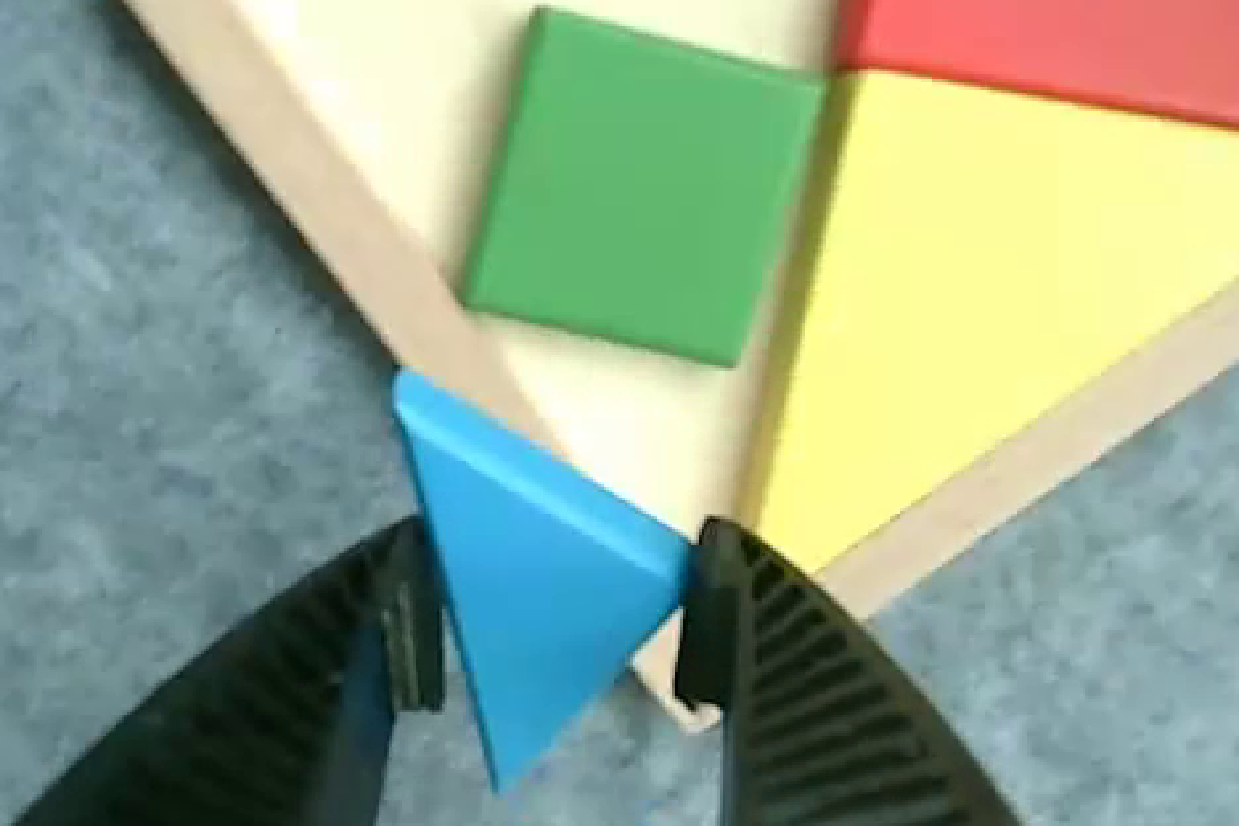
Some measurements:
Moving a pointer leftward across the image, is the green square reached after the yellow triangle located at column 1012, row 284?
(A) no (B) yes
B
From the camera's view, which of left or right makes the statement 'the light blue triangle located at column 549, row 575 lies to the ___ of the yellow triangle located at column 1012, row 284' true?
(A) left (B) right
A
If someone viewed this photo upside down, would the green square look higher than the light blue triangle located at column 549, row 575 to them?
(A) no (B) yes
A
